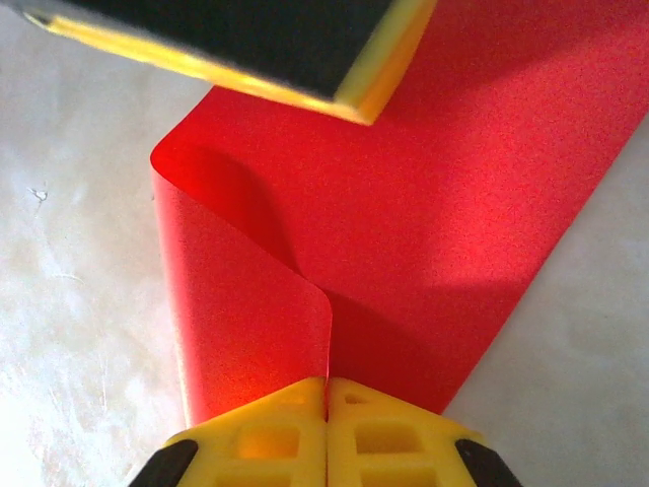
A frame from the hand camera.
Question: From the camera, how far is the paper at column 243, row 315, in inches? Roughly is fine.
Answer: 4 in

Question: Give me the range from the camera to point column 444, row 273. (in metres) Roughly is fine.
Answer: 0.09 m

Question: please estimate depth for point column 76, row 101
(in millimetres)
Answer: 135 mm

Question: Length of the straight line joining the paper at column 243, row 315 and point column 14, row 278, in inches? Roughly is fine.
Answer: 4 in

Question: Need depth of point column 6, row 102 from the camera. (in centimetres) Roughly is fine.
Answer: 15 cm

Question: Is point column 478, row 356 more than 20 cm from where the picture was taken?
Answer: no

